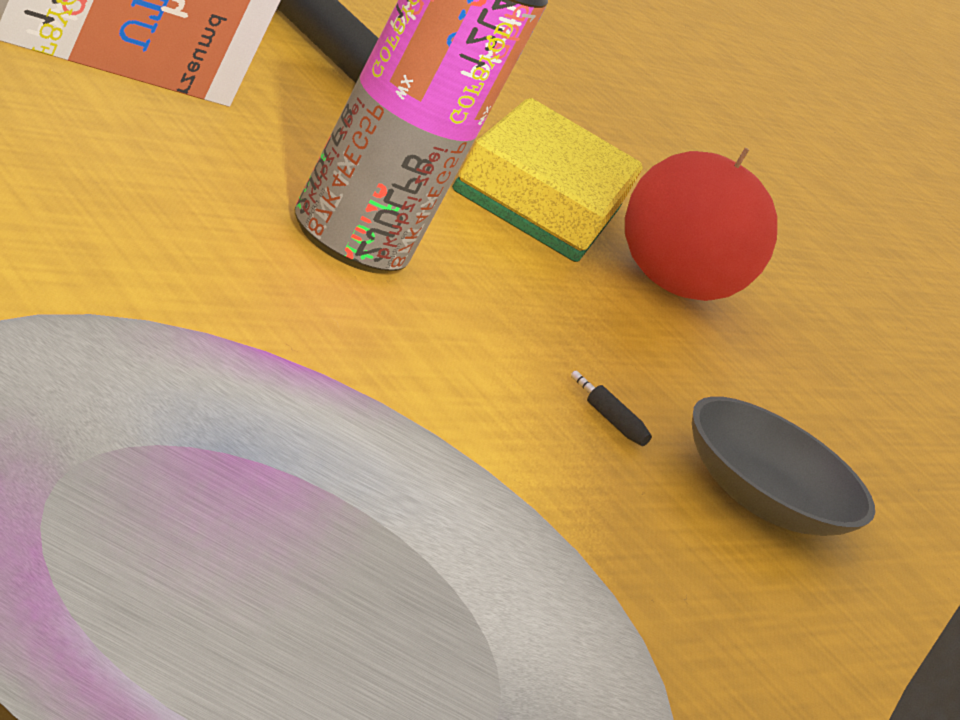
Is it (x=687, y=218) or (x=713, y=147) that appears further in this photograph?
(x=713, y=147)

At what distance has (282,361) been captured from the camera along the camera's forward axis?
2.270 ft

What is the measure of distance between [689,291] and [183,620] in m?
0.458

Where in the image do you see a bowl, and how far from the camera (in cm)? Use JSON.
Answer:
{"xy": [779, 469], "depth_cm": 85.1}

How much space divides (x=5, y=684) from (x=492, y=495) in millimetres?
236

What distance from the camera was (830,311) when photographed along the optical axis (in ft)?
3.546

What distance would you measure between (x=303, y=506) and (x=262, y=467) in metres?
0.020

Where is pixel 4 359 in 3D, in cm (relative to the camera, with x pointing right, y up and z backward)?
(-14.4, 0.0, -61.1)

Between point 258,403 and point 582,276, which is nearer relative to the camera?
point 258,403

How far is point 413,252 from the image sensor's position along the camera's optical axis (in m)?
0.840

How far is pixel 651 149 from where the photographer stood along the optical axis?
1.178 meters

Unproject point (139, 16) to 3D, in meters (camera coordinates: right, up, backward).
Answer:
(-0.146, 0.148, -0.870)

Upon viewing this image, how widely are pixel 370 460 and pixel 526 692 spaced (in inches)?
4.21

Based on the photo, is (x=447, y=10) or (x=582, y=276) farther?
(x=582, y=276)

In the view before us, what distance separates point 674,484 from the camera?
79.9 centimetres

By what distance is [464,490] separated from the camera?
0.681 m

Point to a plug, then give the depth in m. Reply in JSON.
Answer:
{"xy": [614, 411], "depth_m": 0.815}

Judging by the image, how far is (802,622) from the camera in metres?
0.750

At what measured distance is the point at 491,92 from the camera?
80.2 cm
